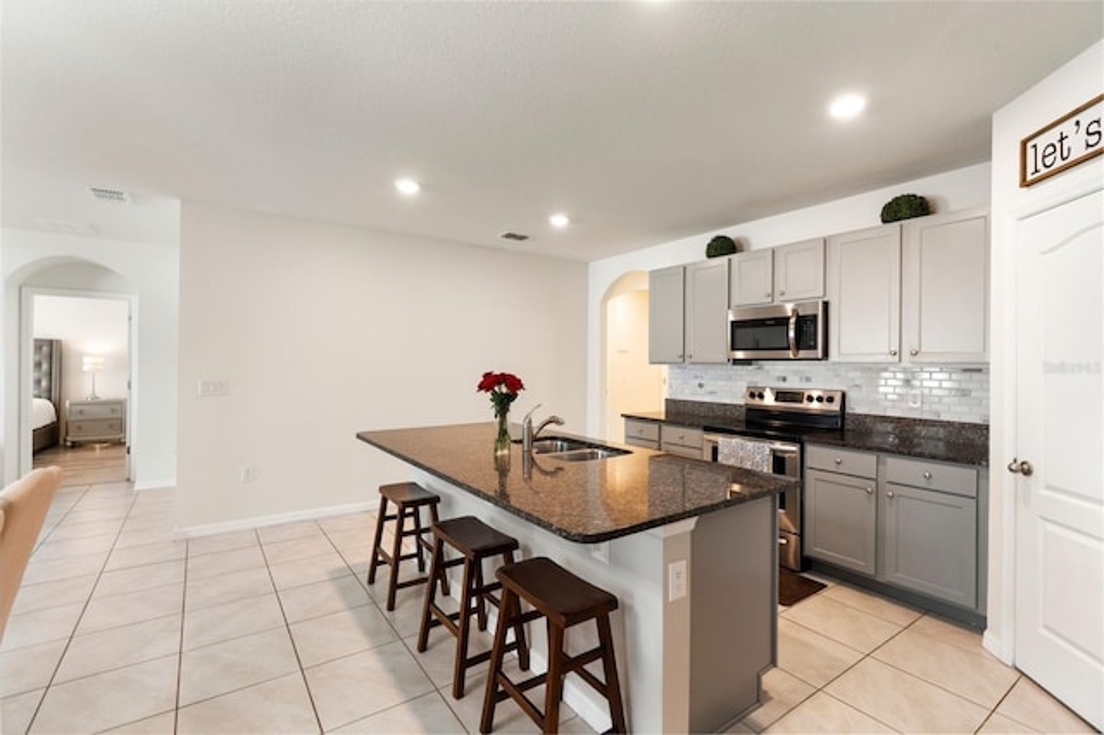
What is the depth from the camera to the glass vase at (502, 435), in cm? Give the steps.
Opposite edges: (502, 411), (502, 459)
True size across the view ≈ 24.5 cm
Size in pixels = 459 - 411 = 48 px
Focal length ≈ 510 px
Depth = focal length · true size / size in pixels = 510 · 24.5 / 48 = 260.3 cm
